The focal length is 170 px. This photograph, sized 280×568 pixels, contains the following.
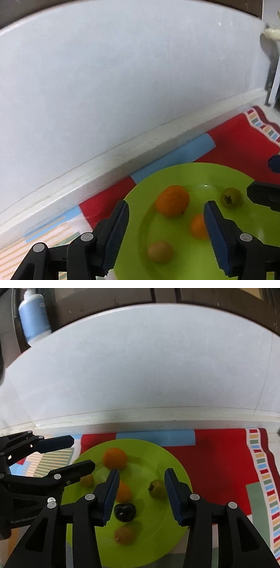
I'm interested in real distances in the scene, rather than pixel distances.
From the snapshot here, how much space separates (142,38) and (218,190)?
0.704ft

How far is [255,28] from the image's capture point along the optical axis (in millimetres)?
243

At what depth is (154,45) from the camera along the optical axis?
0.18m

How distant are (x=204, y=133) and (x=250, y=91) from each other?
0.662 ft

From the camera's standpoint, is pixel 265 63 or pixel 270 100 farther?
pixel 270 100

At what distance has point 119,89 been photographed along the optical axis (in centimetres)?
19.2

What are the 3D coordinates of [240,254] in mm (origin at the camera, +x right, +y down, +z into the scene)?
(46, 53, 58)

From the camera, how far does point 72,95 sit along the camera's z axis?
6.56 inches

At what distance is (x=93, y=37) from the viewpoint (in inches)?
5.71

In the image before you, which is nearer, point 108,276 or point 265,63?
point 108,276

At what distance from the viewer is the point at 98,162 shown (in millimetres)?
225

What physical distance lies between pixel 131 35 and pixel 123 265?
244 millimetres

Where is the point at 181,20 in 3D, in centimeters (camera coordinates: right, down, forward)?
(4.4, -15.3, 17.7)

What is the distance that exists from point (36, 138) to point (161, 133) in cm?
17.3

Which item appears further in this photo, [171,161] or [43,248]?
[171,161]

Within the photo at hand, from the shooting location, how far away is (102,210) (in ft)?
0.70

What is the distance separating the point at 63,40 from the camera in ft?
0.43

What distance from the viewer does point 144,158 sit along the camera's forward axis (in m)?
0.25

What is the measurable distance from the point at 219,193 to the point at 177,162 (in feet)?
0.27

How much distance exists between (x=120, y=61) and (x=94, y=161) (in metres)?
0.13

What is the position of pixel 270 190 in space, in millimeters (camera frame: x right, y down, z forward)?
(90, 33, 92)

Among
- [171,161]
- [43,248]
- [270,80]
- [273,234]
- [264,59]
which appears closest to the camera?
[43,248]

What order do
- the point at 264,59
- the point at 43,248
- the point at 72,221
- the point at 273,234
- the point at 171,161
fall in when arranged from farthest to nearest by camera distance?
the point at 264,59
the point at 171,161
the point at 72,221
the point at 273,234
the point at 43,248
